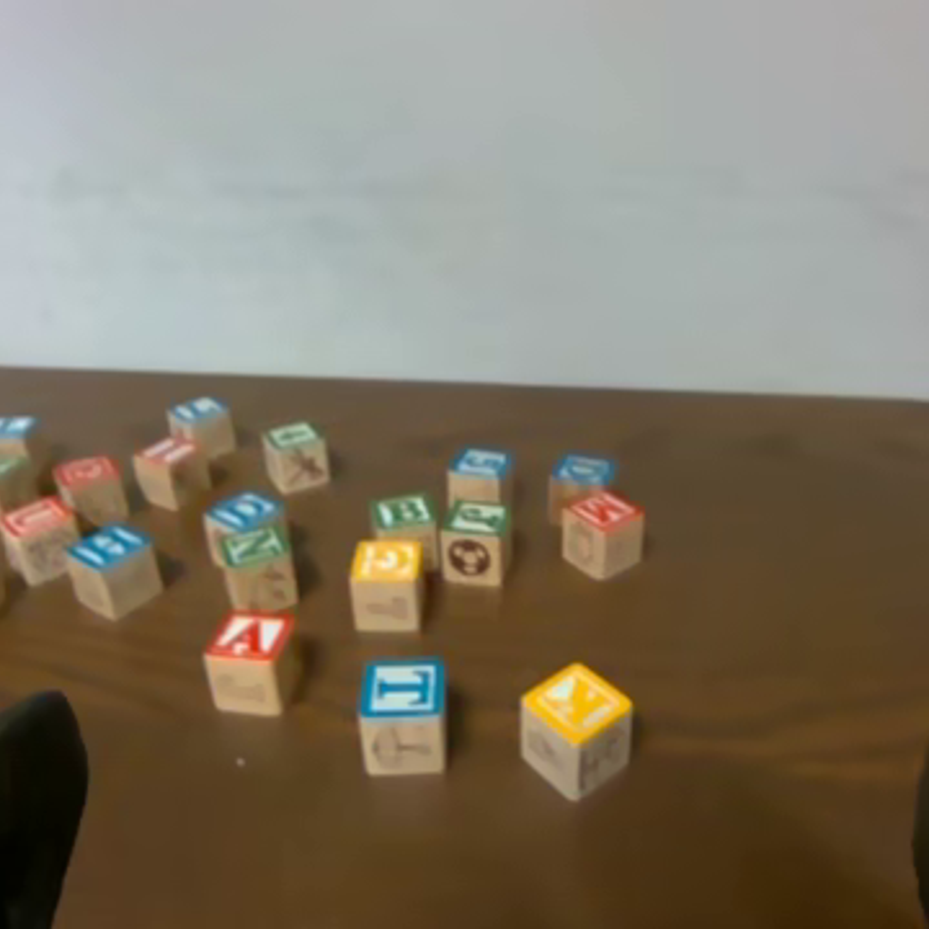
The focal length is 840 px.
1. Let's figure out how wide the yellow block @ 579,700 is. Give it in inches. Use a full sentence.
The true width of the yellow block @ 579,700 is 1.1 in.
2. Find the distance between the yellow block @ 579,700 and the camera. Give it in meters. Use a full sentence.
Relative to the camera, the yellow block @ 579,700 sits at a depth of 0.307 m.
